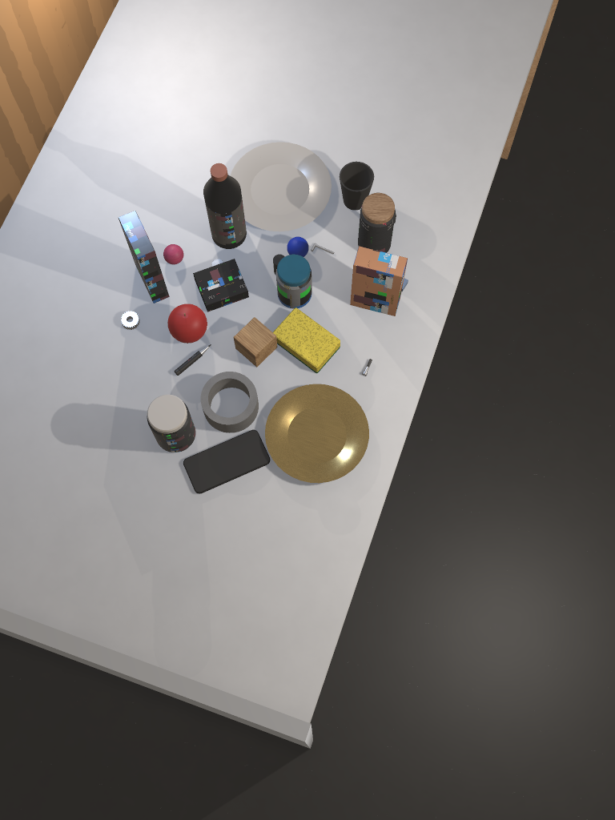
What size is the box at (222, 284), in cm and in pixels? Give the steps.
True size ≈ 8.6 cm
Opposite edges: (200, 292), (242, 277)
Size in the image = √((242 - 200)² + (292 - 277)²) = 45 px
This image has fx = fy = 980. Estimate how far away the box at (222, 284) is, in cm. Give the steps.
Depth = focal length × true size / size in the image = 980 × 8.6 / 45 = 187.3 cm
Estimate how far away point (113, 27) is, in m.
2.115
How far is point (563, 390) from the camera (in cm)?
258.8
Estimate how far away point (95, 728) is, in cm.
231.3
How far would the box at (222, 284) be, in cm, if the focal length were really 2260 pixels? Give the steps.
Depth = focal length × true size / size in the image = 2260 × 8.6 / 45 = 431.9 cm
